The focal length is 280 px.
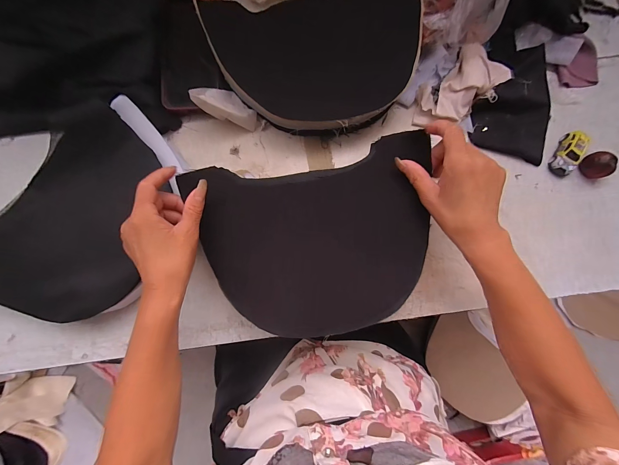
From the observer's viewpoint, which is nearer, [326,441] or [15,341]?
[326,441]

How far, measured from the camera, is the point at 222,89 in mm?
396

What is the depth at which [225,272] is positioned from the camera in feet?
1.035

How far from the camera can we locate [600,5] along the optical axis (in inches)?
16.47

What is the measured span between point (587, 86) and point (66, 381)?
4.198ft

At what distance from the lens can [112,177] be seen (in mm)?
355

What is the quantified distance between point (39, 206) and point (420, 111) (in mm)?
521

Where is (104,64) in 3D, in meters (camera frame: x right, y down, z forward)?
(-0.275, -0.225, 0.373)

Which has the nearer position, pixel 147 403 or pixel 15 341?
pixel 147 403

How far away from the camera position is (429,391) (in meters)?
0.405

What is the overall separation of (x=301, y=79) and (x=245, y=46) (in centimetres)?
8.8

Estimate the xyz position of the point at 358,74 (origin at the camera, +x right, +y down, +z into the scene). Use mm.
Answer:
(75, -237, 414)

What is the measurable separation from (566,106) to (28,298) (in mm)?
771

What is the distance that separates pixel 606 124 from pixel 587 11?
0.596ft

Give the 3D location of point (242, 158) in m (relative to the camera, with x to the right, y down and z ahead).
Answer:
(-0.096, -0.106, 0.396)

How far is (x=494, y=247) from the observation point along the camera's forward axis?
0.266 metres

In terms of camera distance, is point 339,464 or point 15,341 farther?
point 15,341

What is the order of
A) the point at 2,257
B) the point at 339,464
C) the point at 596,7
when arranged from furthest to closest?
the point at 596,7, the point at 2,257, the point at 339,464

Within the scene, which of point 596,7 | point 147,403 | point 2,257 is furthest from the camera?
point 596,7

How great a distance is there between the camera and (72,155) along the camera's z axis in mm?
347

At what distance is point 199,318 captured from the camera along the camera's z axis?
363mm

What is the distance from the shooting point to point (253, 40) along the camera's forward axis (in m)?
0.380

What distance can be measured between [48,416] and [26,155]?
715 mm
